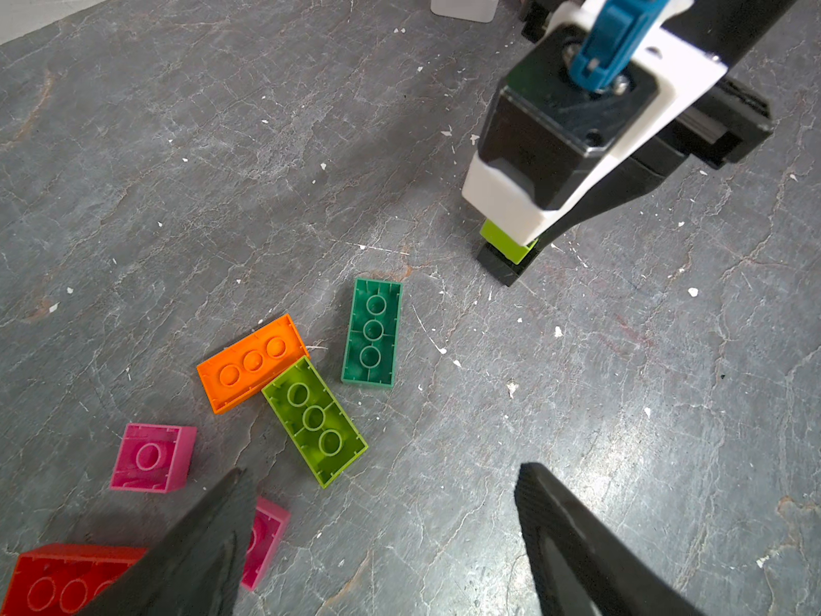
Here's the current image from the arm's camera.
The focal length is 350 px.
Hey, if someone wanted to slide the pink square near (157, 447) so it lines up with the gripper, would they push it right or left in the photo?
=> right
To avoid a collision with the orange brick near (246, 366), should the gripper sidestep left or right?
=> right
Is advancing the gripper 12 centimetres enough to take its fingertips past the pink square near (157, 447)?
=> yes
